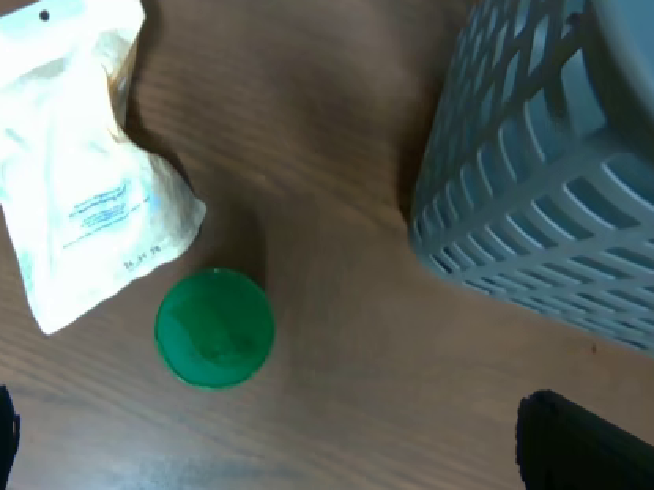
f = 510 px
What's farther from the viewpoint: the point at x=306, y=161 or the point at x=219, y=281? The point at x=306, y=161.
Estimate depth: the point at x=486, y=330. Approximately 398 mm.
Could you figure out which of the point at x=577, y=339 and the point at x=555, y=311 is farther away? The point at x=577, y=339.
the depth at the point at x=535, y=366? Approximately 399 mm.
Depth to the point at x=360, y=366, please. Approximately 370 mm.
